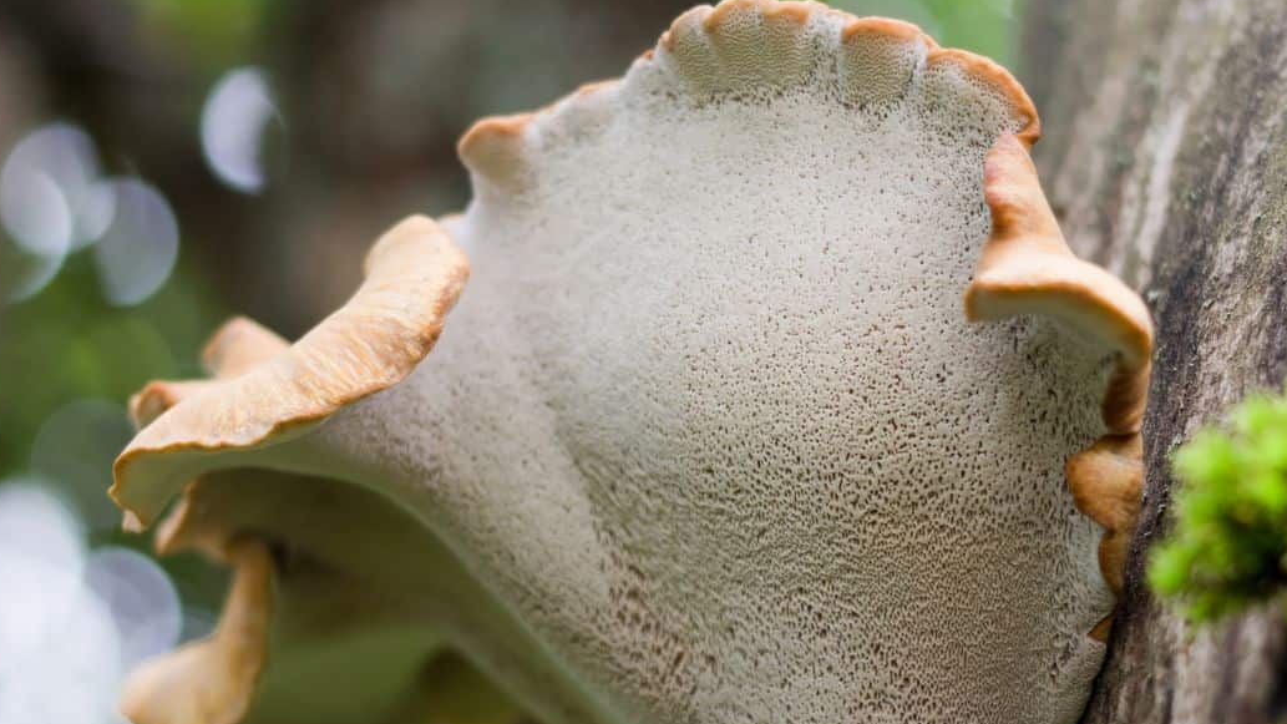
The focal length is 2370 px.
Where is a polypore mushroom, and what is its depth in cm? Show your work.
Position in the image: (690, 474)
Opposite edges: (167, 541), (1139, 391)
Apparent size = sqrt((1139 - 167)**2 + (541 - 391)**2) = 984 px
True size ~ 11.0 cm
Distance = focal length * true size / apparent size = 2370 * 11.0 / 984 = 26.5 cm
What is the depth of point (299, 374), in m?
0.247
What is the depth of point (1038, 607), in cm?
25.3
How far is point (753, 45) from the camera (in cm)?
25.7
